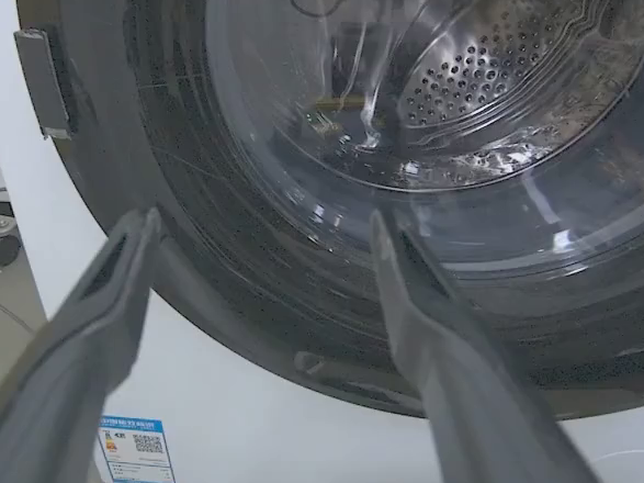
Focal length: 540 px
Q1. I'd like to know which is nearer the camera: point (x=484, y=284) or point (x=368, y=429). Reply in plain English.
A1. Point (x=484, y=284) is in front.

Q2. Which is closer: point (x=375, y=450), point (x=95, y=161)? Reply in plain English.
A2. Looks like point (x=95, y=161).

Q3. Which has more distance from the camera: point (x=214, y=400) or point (x=205, y=74)? Reply in plain English.
A3. Point (x=214, y=400) is the more distant one.

Q4. I'd like to know the distance between point (x=95, y=161) and point (x=368, y=429). Reply in plain English.
A4. Around 320 millimetres.

